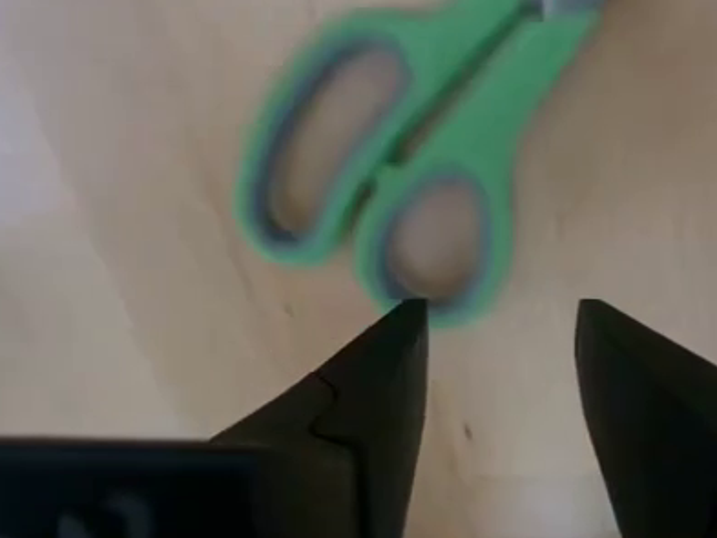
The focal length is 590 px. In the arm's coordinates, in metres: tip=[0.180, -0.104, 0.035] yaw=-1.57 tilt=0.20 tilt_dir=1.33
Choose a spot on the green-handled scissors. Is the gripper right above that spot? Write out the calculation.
Green-handled scissors: at (429, 128)
Going straight down, the gripper lands at: (508, 247)
Offset right in the image ≈ -0.021 m
Offset up in the image ≈ 0.030 m
Image right, in the arm's axes = (cos(yaw), sin(yaw)) = (cos(-1.57), sin(-1.57)) = (0.001, -1.000)
Image up, in the arm's axes = (-sin(yaw), cos(yaw)) = (1.000, 0.001)
Move = offset right × image right + offset up × image up = -0.021 × (0.001, -1.000) + 0.030 × (1.000, 0.001) = (0.030, 0.021) m
Goal = tip + move = (0.180, -0.104) + (0.030, 0.021) = (0.210, -0.083) m
Distance to move = √(0.030² + 0.021²) = 0.037 m
Lined up (within 0.02 m)? 0.037 ≥ 0.02, so no
